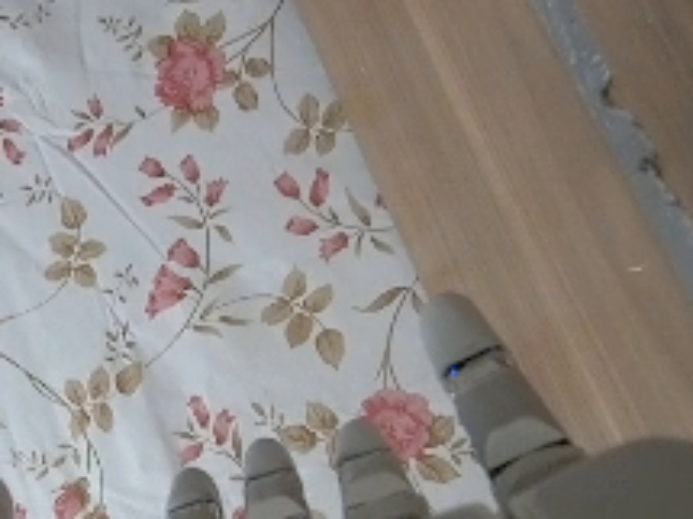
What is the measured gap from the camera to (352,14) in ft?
1.526

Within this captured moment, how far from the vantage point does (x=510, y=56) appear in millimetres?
318

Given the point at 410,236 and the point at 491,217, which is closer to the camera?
the point at 491,217

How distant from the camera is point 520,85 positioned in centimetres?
32.0

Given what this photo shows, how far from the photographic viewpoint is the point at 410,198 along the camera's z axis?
484 millimetres

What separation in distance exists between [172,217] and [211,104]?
86 mm

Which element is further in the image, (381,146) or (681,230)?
(381,146)

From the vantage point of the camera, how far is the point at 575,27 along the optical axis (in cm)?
27.6

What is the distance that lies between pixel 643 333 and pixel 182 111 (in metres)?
0.371

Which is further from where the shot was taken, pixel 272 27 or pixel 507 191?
pixel 272 27

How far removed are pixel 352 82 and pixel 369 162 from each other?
0.055m

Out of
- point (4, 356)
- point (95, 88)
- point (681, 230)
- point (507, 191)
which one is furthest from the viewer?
point (95, 88)

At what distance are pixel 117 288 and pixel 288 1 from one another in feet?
0.781

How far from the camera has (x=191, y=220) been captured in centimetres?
54.1

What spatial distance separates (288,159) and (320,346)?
0.131 m

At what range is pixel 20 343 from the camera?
1.655 feet

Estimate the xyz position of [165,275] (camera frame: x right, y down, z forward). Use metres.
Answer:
(-0.132, 0.009, 0.528)

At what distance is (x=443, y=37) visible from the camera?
367mm

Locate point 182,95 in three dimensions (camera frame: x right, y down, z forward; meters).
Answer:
(-0.128, -0.118, 0.568)

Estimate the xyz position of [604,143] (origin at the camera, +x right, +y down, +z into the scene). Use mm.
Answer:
(77, -32, 283)

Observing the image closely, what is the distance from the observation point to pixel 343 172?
557 millimetres

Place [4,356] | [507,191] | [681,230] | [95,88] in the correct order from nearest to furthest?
[681,230] → [507,191] → [4,356] → [95,88]

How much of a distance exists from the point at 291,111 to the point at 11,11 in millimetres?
253
